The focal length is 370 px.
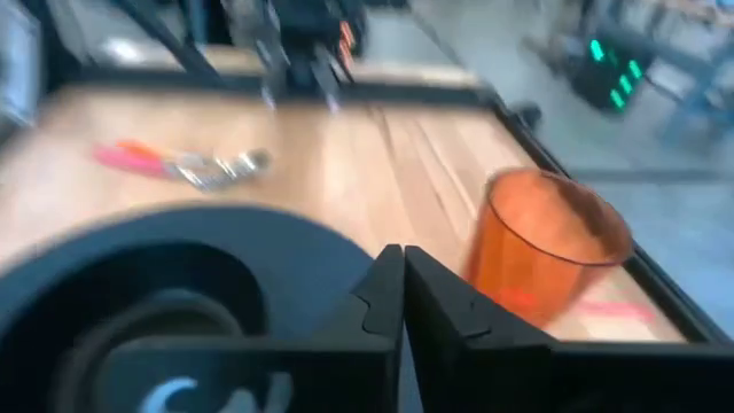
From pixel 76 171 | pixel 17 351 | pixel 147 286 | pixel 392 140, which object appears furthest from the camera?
pixel 392 140

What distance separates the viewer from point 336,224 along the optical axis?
0.430 metres

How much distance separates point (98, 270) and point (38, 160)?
25.6 cm

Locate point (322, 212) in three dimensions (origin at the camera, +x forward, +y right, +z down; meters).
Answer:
(0.442, -0.050, 0.011)

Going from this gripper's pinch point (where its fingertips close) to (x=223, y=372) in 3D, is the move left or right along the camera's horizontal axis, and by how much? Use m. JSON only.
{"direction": "left", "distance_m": 0.024}

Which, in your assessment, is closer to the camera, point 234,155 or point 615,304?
point 615,304

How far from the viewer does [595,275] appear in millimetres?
208

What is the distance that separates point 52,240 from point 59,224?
0.074 ft

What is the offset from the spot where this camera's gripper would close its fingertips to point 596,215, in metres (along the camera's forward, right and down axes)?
(0.137, 0.143, -0.011)

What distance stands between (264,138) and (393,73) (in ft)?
1.238

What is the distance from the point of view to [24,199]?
0.395 meters

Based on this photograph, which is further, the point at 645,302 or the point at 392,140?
the point at 392,140

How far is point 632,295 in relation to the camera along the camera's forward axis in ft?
1.319

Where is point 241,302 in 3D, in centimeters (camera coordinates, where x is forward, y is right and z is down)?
(32.6, -10.8, 8.7)

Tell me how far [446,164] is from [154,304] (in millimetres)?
412

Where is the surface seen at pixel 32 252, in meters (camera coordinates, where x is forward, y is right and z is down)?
(0.347, -0.311, 0.047)

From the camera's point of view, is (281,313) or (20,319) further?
(281,313)

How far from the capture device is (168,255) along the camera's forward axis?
0.324m

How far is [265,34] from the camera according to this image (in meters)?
0.592

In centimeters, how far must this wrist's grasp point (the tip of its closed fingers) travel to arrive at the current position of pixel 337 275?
26.9

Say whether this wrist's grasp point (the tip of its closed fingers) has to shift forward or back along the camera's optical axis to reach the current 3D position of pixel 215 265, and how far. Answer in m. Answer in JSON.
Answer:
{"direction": "forward", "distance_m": 0.221}

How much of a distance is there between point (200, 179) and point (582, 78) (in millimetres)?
3613

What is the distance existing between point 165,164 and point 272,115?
0.194m

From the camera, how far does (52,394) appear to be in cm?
25.8

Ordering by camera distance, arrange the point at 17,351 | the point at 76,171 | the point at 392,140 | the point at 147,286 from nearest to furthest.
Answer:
1. the point at 17,351
2. the point at 147,286
3. the point at 76,171
4. the point at 392,140

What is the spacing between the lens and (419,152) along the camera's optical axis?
1.895 ft

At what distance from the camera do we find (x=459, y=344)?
0.063m
